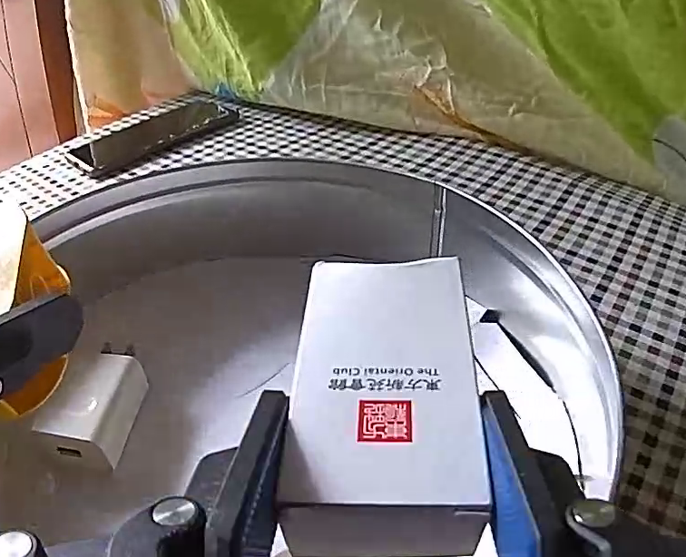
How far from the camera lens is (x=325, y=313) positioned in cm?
13.5

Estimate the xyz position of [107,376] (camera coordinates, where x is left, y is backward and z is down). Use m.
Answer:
(0.096, -0.210, 0.040)

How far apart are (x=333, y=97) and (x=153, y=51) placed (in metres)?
0.258

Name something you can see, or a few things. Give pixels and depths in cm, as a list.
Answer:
- red stamp (386, 421): 10.9 cm
- white charger (93, 409): 19.6 cm

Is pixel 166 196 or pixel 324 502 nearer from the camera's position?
pixel 324 502

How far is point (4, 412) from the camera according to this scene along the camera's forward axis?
5.52 inches

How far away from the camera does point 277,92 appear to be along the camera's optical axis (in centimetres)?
49.5

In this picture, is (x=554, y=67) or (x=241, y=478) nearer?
(x=241, y=478)

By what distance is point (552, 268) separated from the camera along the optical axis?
0.647 feet

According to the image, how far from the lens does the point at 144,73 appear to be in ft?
2.026

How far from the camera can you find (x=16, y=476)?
0.624 ft

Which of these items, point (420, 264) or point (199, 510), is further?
point (420, 264)

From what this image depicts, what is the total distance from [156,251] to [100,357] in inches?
3.50

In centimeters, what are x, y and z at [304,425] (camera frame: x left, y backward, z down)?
(0.8, -10.9, 2.9)

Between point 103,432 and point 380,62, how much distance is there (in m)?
0.370

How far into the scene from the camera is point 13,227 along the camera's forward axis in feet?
0.489

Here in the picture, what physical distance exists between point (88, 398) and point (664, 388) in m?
0.256

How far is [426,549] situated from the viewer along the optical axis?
102 mm
